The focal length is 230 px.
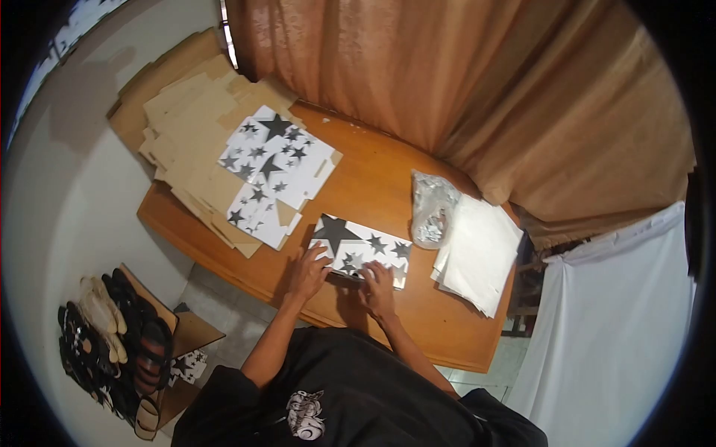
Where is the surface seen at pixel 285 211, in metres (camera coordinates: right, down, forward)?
(-0.211, -0.043, 0.714)

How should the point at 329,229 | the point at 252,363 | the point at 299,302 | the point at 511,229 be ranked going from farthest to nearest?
the point at 511,229, the point at 329,229, the point at 299,302, the point at 252,363

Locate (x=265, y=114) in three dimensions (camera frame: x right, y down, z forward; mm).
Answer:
(-307, -392, 713)

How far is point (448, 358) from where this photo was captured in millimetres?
630

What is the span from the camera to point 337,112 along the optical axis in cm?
87.1

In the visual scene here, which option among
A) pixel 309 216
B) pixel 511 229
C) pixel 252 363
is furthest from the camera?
pixel 511 229

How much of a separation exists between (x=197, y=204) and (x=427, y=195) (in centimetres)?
78.1

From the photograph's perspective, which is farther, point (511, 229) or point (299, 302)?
point (511, 229)

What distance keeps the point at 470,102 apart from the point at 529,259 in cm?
150.7

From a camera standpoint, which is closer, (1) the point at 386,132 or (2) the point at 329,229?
(2) the point at 329,229

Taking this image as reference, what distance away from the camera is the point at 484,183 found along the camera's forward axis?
2.508ft

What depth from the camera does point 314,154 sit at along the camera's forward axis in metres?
0.769

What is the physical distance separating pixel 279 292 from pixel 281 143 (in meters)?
0.490

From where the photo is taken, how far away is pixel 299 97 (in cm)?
85.1

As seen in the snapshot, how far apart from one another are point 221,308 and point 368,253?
111.8 centimetres

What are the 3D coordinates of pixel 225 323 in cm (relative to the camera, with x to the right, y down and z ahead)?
(-78.0, 60.9, 117.0)

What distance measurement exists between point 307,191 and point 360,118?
0.396 metres

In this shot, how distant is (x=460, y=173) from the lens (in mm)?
901

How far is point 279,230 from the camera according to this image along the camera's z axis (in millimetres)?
694

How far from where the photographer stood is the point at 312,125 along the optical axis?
822 mm

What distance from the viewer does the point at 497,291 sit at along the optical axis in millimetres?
713

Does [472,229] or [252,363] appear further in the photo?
[472,229]

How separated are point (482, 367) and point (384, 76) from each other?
1.074 m
